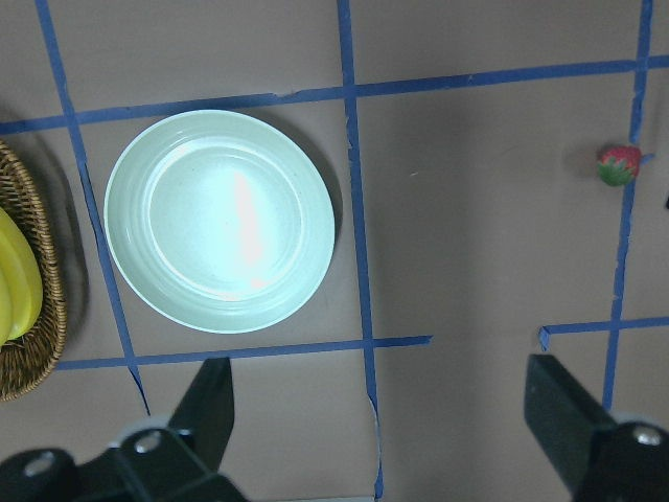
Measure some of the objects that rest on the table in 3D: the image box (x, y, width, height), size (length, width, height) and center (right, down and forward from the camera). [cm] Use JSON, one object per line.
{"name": "white plate", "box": [105, 110, 229, 224], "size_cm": [19.4, 19.1, 2.0], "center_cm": [-9.9, -2.2, 43.4]}

